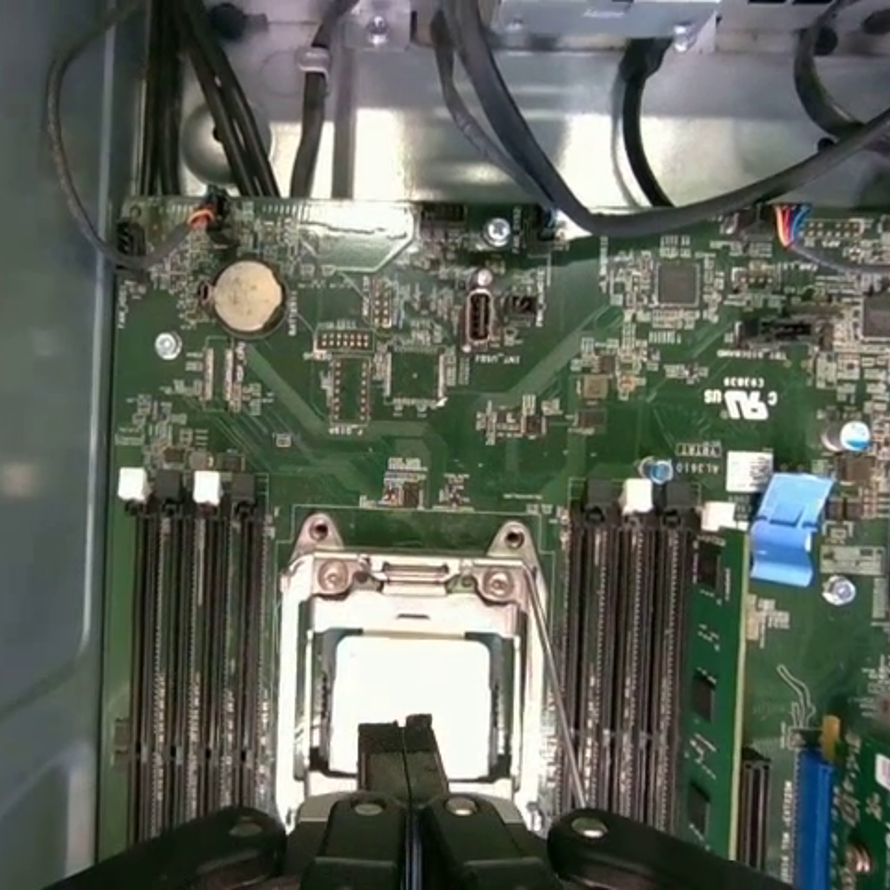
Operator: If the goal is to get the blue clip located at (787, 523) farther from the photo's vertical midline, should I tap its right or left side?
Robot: left
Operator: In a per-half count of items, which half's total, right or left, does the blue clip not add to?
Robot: left
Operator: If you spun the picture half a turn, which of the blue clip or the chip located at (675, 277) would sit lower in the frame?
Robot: the chip
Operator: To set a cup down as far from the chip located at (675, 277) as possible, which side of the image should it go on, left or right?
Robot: left
